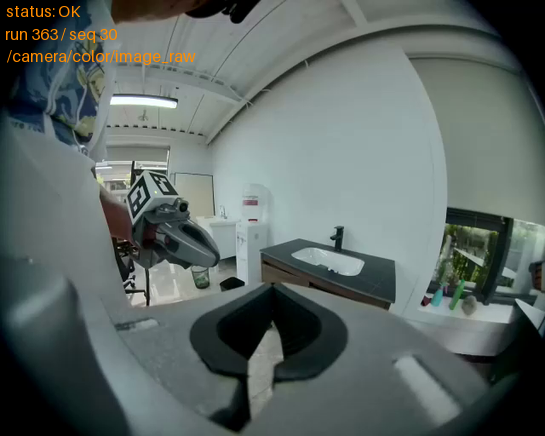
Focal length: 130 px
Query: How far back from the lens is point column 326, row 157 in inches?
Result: Maybe 37.6 inches.
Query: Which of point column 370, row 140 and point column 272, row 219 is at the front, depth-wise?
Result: Point column 370, row 140 is closest.
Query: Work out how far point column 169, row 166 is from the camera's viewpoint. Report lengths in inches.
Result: Point column 169, row 166 sits about 100.9 inches away.
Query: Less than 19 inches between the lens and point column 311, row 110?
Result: Nope
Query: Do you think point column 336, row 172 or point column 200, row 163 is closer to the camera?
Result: Point column 336, row 172 is nearer.
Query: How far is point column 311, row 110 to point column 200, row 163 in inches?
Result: It comes to 122.5 inches.
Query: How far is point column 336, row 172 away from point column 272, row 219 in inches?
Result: Best guess: 33.5 inches.
